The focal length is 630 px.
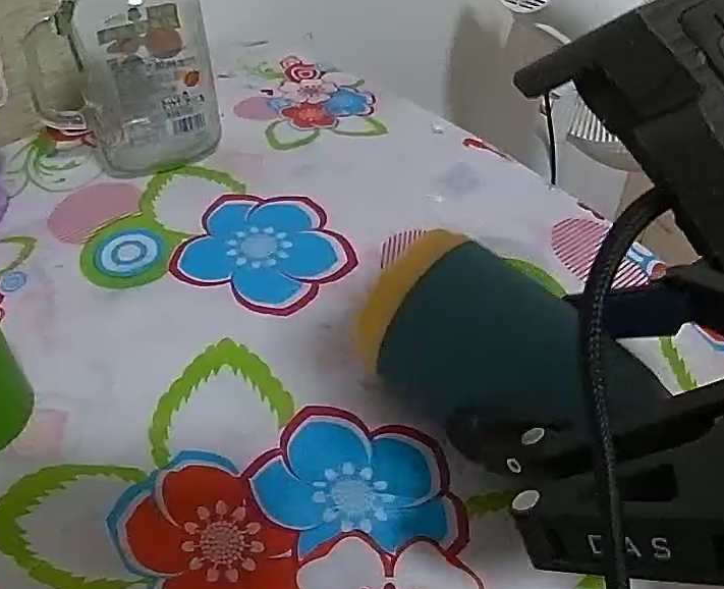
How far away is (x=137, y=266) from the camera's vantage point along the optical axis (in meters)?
0.301

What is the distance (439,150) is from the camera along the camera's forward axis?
1.273 ft

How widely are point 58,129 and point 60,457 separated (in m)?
0.286

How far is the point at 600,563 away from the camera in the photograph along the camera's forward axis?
135 mm

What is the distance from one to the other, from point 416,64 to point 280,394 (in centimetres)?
56.4

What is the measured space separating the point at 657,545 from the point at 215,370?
188mm

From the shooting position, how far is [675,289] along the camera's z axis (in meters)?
0.200

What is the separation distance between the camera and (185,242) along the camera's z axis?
0.314m

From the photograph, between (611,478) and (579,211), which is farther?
(579,211)

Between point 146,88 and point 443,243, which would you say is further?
point 146,88

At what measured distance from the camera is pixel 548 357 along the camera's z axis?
20.3 cm

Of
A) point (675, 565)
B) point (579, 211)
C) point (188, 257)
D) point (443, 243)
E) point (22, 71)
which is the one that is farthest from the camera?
point (22, 71)

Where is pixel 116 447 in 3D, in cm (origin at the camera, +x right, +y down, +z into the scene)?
(-9.4, 5.8, 22.3)

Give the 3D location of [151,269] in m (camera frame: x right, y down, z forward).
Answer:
(-0.103, -0.014, 0.298)

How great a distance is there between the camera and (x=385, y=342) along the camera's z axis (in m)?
0.222

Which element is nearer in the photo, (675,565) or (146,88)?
(675,565)

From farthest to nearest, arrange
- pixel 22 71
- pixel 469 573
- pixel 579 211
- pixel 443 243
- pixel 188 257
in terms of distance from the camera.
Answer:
pixel 22 71
pixel 579 211
pixel 188 257
pixel 443 243
pixel 469 573

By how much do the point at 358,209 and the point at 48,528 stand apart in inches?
8.75

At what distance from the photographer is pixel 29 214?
1.107 ft

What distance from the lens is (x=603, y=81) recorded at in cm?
10.1

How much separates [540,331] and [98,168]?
0.292m

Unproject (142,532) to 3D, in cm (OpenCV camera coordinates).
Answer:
(-7.6, 8.3, 19.9)

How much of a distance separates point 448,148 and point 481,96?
0.480 m
